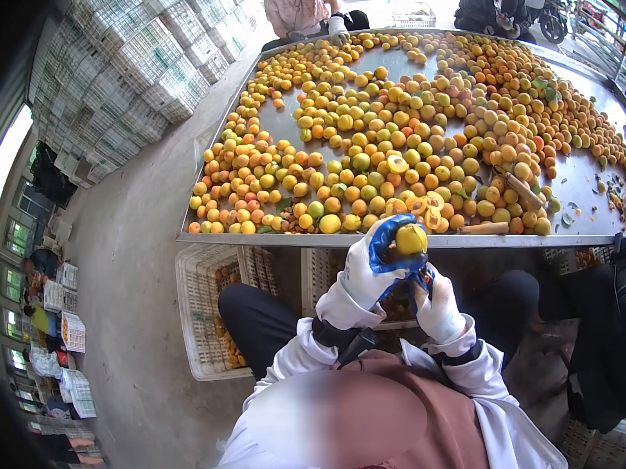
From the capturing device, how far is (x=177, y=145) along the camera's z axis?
1702 mm

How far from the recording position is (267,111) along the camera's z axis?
0.851 m

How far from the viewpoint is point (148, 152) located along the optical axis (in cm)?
197.7

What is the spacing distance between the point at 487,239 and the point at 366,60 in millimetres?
856

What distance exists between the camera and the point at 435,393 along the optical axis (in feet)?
0.828

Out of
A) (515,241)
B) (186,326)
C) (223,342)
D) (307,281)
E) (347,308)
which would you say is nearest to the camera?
(347,308)

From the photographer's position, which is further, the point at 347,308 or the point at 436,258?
the point at 436,258

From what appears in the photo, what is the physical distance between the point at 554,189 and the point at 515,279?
14.11 inches

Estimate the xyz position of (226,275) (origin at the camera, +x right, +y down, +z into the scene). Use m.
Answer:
(-0.416, 0.195, 1.081)

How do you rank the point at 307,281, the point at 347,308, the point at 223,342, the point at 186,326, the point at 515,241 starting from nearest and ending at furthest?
1. the point at 347,308
2. the point at 515,241
3. the point at 307,281
4. the point at 186,326
5. the point at 223,342

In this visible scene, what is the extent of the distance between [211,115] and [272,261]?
1310mm

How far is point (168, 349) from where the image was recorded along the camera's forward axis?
3.503ft

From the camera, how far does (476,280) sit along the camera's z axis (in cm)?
68.5

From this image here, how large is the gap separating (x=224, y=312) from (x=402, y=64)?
1.002 meters

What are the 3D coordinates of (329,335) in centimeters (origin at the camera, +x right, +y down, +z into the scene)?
(2.2, 14.8, 32.8)

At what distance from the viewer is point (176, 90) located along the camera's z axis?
156.5 centimetres

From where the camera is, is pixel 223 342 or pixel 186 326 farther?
pixel 223 342

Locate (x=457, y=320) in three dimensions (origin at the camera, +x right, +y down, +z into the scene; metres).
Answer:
(0.213, 0.131, 0.295)

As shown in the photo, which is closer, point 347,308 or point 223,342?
point 347,308

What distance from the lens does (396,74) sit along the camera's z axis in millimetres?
690

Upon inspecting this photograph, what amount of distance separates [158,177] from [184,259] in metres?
1.171

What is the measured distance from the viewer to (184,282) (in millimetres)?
873

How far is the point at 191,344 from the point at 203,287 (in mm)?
280
